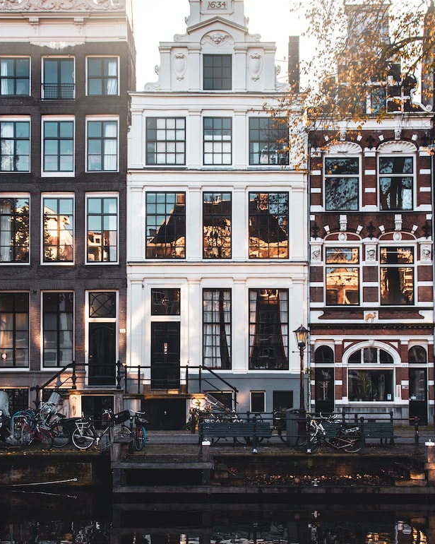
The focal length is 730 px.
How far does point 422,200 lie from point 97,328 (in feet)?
46.7

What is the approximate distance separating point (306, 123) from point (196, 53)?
554cm

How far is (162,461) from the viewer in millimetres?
20515

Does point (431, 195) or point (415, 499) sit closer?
point (415, 499)

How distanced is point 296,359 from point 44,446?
10.8 m

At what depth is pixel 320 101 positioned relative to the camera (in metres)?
23.6

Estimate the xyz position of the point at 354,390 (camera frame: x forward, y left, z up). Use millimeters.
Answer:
(29092, -5495, -4730)

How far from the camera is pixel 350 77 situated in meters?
22.0

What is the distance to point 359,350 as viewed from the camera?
95.8 feet

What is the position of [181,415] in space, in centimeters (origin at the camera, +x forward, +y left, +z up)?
(2817, 137, -551)

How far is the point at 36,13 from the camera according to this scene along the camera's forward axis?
30326 mm

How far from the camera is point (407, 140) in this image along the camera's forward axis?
29.7 metres

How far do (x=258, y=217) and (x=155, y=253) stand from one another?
4.46 meters

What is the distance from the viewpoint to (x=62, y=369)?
27.9 metres

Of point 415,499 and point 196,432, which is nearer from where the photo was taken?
point 415,499

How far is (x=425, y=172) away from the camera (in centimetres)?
2956

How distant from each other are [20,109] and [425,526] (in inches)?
880

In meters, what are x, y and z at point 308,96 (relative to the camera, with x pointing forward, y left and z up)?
(27.64, -3.47, 6.66)

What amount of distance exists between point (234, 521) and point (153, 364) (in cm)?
1146

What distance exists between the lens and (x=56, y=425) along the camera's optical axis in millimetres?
23166
